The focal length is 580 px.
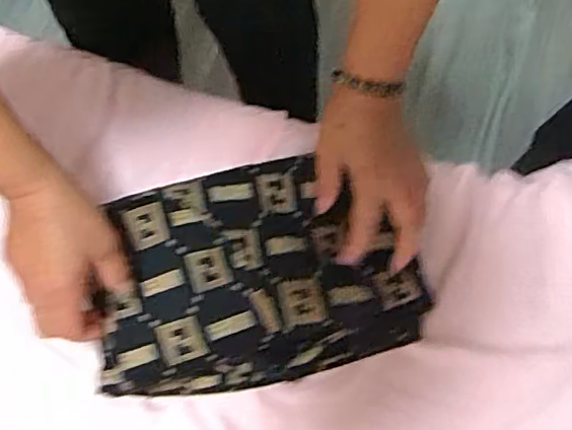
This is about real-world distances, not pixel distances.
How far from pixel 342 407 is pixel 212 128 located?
300 mm

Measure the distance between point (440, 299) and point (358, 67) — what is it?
0.233 meters

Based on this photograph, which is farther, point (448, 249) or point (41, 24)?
point (41, 24)

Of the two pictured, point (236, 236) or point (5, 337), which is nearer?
point (236, 236)

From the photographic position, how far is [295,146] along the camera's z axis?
57.9cm

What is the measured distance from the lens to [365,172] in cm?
44.5

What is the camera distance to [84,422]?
1.769ft

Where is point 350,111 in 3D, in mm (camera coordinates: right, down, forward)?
(48, -77, 429)

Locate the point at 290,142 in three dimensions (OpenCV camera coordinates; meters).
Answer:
(0.005, -0.073, 0.581)

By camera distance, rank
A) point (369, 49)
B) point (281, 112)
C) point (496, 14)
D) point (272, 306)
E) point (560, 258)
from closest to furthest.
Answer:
point (369, 49), point (272, 306), point (560, 258), point (281, 112), point (496, 14)

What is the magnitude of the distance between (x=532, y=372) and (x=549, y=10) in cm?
101.0

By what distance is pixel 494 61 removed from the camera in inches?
47.95

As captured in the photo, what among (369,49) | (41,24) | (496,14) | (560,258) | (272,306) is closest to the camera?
(369,49)

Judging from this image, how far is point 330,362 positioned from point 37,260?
262 millimetres

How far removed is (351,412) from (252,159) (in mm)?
260

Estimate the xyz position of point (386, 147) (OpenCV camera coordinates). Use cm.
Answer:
(8.0, -5.3, 45.5)

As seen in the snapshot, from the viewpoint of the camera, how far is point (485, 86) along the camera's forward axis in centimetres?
120.2

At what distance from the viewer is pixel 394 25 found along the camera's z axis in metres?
0.404

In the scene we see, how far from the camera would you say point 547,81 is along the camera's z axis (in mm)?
1196

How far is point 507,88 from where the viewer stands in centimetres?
119.0

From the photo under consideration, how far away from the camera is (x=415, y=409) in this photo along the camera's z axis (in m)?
0.510

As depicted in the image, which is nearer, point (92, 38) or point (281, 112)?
point (281, 112)

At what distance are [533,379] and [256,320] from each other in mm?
252
